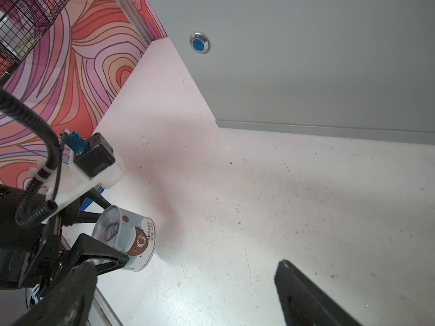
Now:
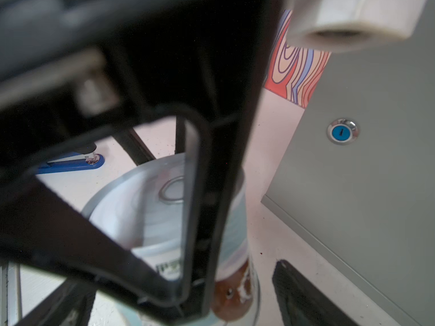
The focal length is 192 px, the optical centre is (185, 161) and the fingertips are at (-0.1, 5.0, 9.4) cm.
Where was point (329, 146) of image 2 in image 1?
[206, 57]
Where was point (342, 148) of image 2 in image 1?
[212, 52]
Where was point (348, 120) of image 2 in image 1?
[194, 33]
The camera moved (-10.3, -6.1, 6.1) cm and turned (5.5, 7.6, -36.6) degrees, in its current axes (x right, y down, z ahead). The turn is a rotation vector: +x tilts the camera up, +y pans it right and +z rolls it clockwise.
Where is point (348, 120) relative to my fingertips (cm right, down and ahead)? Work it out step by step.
In image 1: (194, 33)
Lens distortion: small
Without the rotation = (194, 33) rotated by (-5.5, -7.6, 36.6) degrees = (234, 80)
Disparity in x = 234 - 348 = -114 px
Pixels from centre = 234 - 185 = 49 px
Depth = (focal length × move right - pixels from centre × move ahead) / disparity = (192 × (-10.3) - 49 × 6.1) / (-114) = (-1977.6 - 298.9) / (-114) = -2276.5 / (-114) = 20.0 cm
Right of the camera ≈ 17.1 cm
Down from the camera ≈ -4.0 cm
Offset = (right, down, depth) - fingertips = (17.1, -4.0, 20.0) - (-0.1, 5.0, 9.4) = (17.2, -9.0, 10.6) cm
Is that point where the fingertips would close? no
